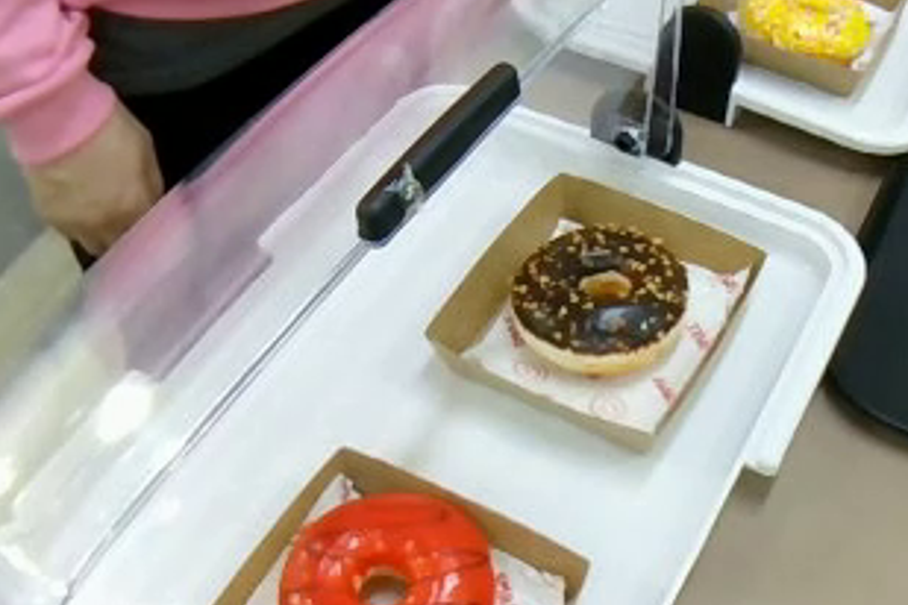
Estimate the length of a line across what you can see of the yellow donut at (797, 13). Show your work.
Physical size ≈ 9.0 cm
Opposite edges: (743, 2), (867, 27)
Apparent size = √((867 - 743)² + (27 - 2)²) = 126 px
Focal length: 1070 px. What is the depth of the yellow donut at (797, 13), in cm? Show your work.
Distance from the camera = focal length × physical size / apparent size = 1070 × 9.0 / 126 = 76.4 cm
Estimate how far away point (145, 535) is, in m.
0.470
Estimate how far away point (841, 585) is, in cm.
48.7
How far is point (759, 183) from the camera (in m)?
0.653
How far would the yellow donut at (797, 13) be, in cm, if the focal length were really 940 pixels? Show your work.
Distance from the camera = focal length × physical size / apparent size = 940 × 9.0 / 126 = 67.1 cm
